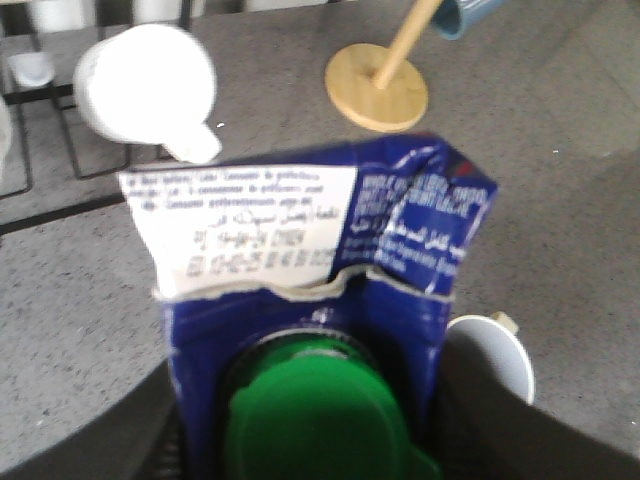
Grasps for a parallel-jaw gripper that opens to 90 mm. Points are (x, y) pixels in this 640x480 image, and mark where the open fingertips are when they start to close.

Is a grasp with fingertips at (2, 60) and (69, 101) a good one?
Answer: Yes

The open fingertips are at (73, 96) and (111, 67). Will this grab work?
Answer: No

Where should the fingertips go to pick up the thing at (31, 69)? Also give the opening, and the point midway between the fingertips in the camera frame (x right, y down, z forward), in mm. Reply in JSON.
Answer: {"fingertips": [[6, 88], [63, 74]], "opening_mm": 48, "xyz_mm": [-257, -123, 446]}

